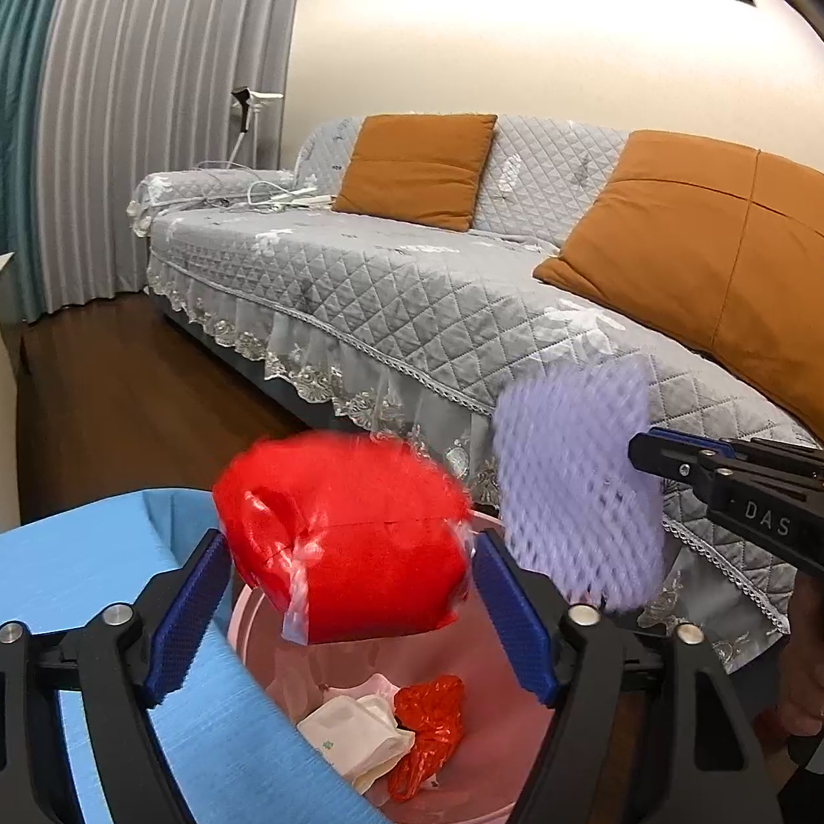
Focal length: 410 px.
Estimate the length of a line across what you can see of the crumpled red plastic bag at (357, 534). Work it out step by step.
Actual size ≈ 6.8 cm
Opposite edges: (228, 547), (467, 524)
Size in pixels = √((467 - 228)² + (547 - 524)²) = 240 px
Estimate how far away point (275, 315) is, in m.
0.72
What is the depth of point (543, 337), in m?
0.38
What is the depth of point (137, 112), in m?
1.27
